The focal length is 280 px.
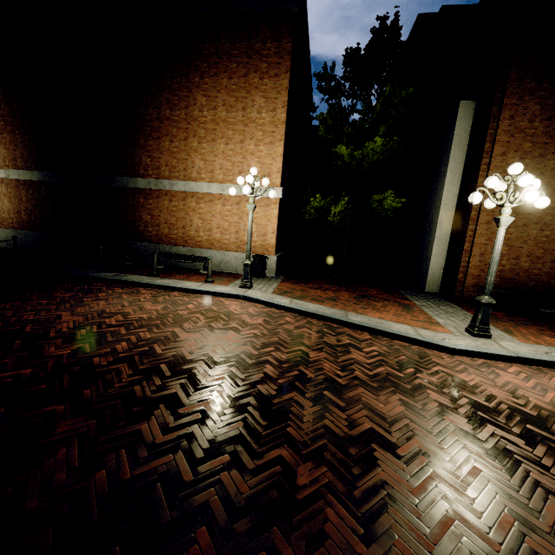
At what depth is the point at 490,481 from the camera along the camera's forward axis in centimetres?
260

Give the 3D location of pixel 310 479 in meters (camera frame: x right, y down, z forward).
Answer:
(0.29, 1.79, 2.45)

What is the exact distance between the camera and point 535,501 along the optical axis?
2.43m

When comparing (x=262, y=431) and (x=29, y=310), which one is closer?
(x=262, y=431)

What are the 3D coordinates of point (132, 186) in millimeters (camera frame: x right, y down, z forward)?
(-6060, -3817, 11578)

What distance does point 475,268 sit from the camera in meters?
10.2

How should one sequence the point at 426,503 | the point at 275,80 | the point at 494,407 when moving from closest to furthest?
1. the point at 426,503
2. the point at 494,407
3. the point at 275,80

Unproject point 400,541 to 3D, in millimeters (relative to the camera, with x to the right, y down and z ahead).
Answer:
(890, 1916, 2014)

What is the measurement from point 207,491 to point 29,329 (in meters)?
4.76

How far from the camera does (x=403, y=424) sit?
328 cm

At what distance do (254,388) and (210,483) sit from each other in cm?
144

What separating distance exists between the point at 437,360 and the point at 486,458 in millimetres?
2399

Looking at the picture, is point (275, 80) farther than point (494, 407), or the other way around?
point (275, 80)

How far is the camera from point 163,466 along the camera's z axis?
8.04ft

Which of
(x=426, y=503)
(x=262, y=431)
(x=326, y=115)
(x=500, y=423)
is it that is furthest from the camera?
(x=326, y=115)

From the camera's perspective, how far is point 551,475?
8.94 ft

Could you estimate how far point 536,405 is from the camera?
3932 millimetres

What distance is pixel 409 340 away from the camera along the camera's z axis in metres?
5.78

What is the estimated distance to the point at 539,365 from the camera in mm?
5219

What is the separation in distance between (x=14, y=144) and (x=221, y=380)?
15.5m

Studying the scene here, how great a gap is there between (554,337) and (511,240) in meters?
4.54

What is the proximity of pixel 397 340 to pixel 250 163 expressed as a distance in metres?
8.38
